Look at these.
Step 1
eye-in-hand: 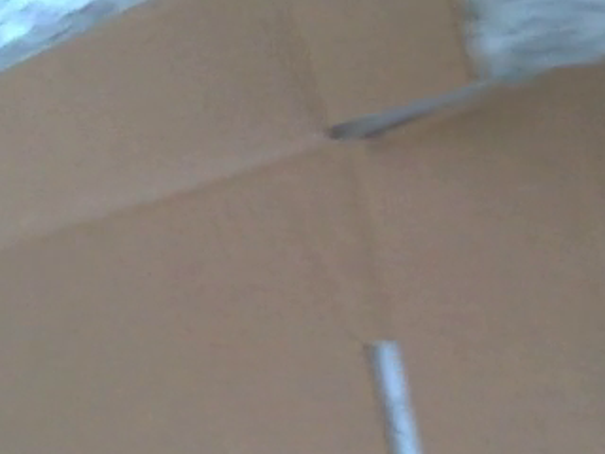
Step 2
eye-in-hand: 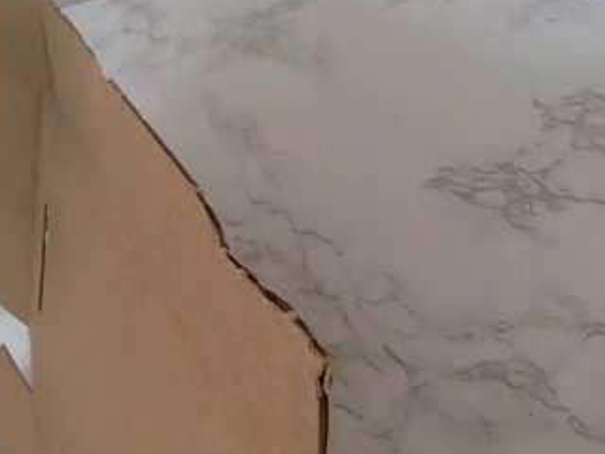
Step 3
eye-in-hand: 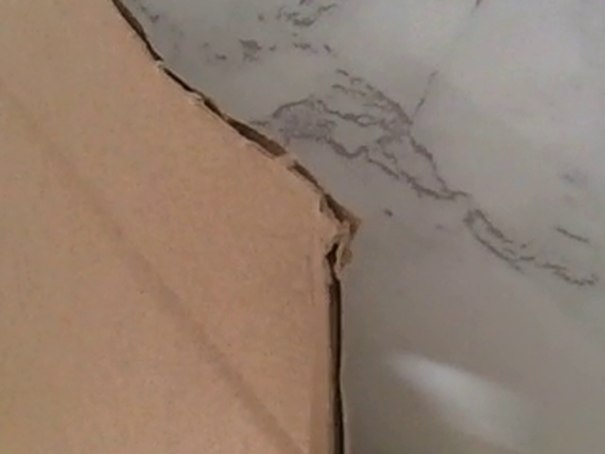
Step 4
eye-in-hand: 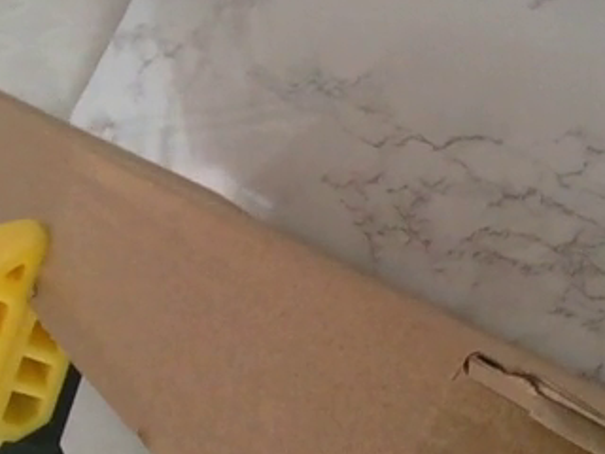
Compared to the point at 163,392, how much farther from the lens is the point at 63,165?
about 6.0 cm

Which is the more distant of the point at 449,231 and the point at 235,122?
the point at 235,122

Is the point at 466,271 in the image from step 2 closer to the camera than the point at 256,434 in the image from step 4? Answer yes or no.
no

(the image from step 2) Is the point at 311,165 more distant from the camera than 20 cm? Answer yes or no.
yes

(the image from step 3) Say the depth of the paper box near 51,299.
about 17.6 cm

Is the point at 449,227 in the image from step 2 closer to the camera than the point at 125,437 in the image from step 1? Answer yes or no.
no

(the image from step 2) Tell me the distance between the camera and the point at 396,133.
about 35.4 cm

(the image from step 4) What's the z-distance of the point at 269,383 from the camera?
about 15.1 cm

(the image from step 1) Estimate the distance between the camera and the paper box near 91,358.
about 22.2 cm

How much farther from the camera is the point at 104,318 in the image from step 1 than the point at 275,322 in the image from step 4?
6.5 cm

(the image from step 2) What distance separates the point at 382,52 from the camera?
about 38.8 cm

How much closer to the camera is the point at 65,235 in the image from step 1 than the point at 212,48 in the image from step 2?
26.8 cm

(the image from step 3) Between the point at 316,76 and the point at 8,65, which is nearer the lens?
the point at 316,76

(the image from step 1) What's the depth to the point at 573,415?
about 16.2 cm

